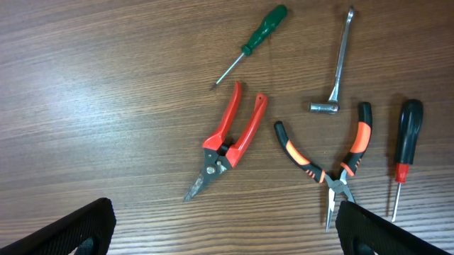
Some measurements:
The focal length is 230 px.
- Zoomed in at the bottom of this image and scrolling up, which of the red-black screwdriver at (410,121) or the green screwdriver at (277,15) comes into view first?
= the red-black screwdriver
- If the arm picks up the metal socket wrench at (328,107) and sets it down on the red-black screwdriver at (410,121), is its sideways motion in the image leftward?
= no
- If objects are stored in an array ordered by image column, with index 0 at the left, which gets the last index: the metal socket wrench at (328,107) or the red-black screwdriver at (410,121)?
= the red-black screwdriver
